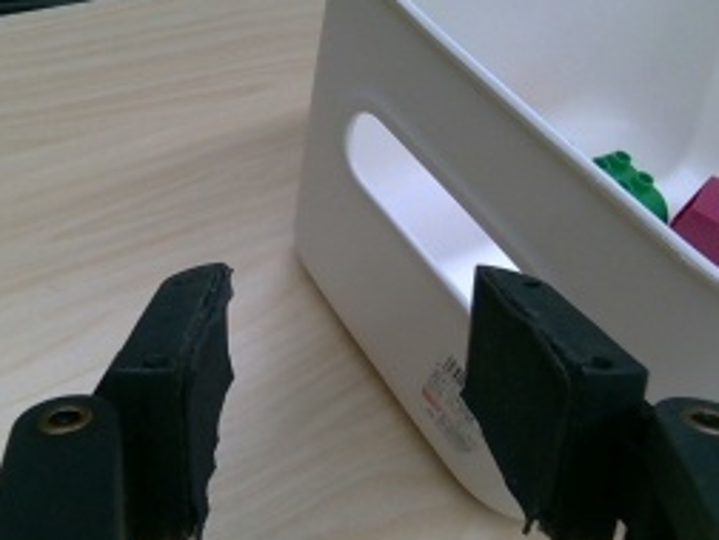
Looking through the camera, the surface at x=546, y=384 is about 8.1 cm away.
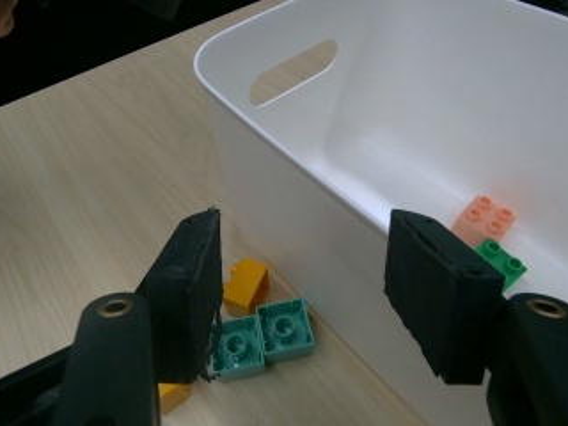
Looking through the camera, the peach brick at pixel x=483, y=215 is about 28.8 cm away.
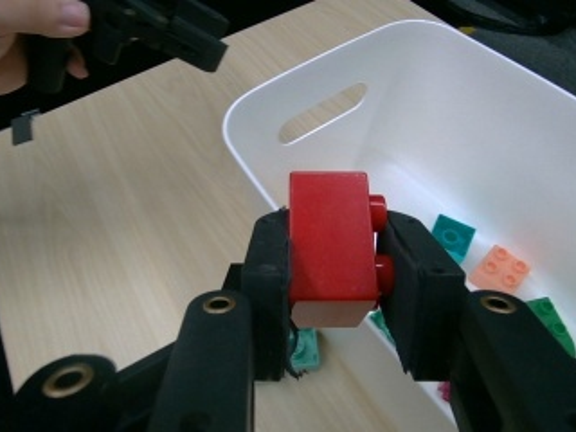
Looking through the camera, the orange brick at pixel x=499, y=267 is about 29.8 cm away.
